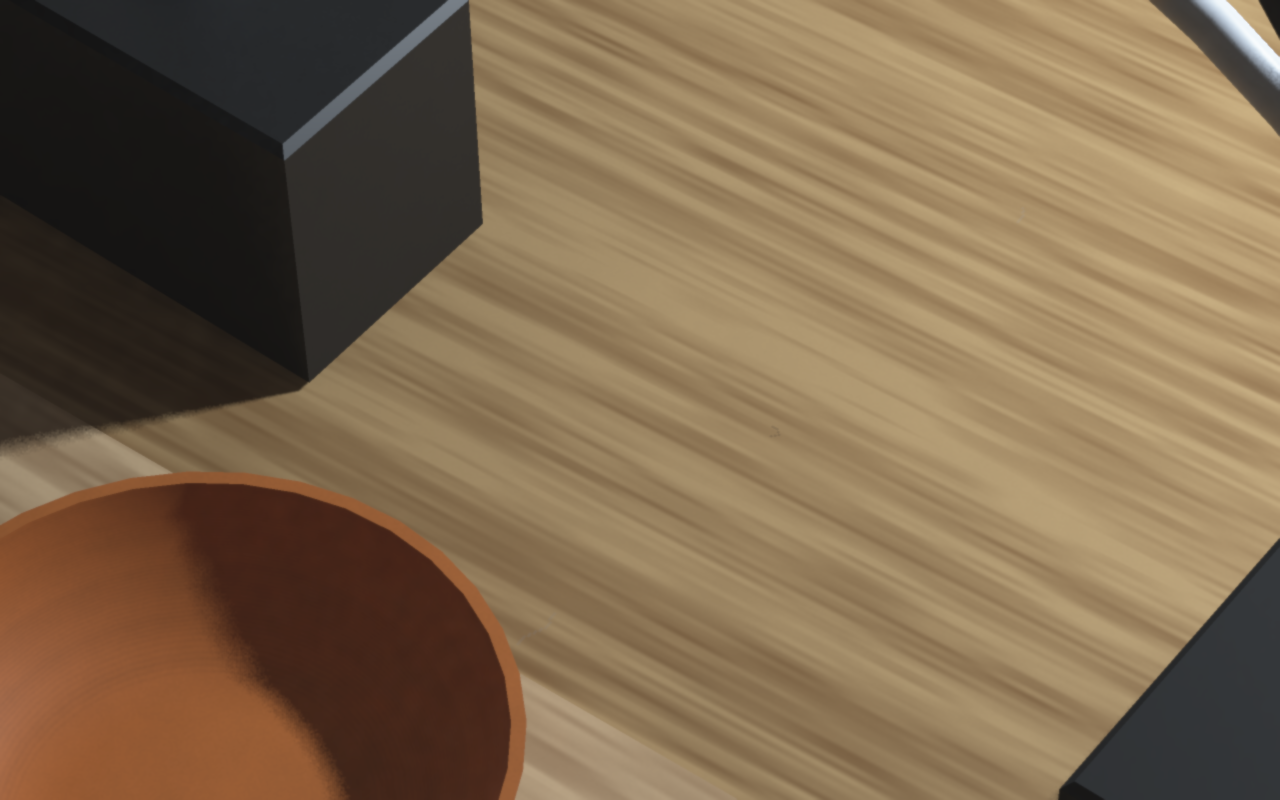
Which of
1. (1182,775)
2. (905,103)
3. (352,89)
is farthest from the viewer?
(905,103)

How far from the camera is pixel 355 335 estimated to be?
935 mm

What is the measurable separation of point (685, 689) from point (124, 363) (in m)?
0.15

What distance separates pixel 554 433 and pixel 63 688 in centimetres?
12.2

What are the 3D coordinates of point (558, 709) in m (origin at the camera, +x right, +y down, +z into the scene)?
(-0.017, 0.063, 0.872)

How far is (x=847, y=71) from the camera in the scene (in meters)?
0.99

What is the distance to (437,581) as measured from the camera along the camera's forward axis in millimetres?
857

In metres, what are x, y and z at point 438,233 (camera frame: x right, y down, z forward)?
(-0.044, -0.037, 0.943)

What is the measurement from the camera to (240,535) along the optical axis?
87.5 centimetres

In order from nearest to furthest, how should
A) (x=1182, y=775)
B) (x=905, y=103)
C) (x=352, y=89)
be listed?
(x=1182, y=775) → (x=352, y=89) → (x=905, y=103)

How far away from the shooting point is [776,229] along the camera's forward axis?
0.96m

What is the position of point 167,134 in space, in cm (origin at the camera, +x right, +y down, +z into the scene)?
(-9.9, -5.6, 90.0)

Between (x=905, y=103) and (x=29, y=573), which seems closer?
(x=29, y=573)

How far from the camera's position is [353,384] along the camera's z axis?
93.0 cm

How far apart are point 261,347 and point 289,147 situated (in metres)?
0.07

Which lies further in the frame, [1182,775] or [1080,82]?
[1080,82]

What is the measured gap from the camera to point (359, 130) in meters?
0.89

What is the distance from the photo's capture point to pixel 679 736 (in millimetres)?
868

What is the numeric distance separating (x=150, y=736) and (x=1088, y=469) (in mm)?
206

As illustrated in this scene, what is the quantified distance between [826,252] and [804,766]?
14.0 cm

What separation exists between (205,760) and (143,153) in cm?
13.6

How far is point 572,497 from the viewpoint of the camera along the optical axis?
2.981 ft
